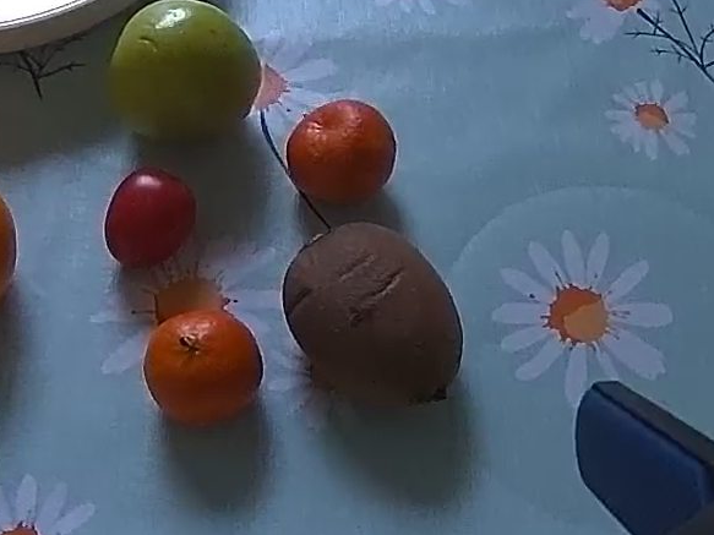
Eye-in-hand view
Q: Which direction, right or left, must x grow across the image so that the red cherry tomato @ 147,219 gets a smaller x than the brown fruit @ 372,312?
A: right
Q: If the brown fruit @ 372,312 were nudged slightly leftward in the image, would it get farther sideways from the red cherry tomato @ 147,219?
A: no
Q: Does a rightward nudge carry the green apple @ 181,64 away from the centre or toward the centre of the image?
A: toward the centre
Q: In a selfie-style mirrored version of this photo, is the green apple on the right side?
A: yes
